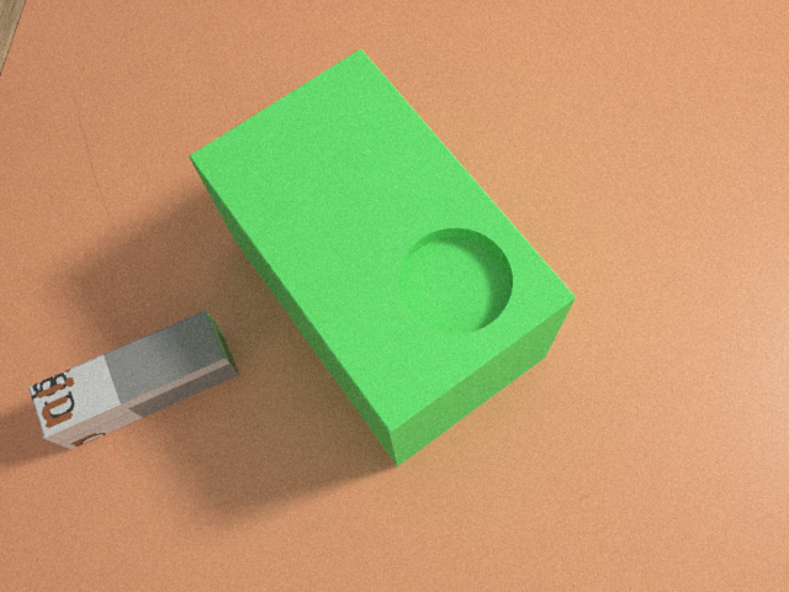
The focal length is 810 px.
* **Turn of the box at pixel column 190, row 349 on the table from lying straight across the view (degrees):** 25 degrees
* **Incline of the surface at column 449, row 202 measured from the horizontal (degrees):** 0 degrees
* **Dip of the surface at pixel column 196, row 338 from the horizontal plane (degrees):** 0 degrees
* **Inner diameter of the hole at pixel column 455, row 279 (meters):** 0.032 m
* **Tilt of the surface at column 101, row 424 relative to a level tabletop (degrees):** 90 degrees
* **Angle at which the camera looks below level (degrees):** 70 degrees
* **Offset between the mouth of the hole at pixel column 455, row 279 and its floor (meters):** 0.006 m
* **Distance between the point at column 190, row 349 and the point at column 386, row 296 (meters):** 0.077 m
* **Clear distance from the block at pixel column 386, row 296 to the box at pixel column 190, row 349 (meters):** 0.023 m
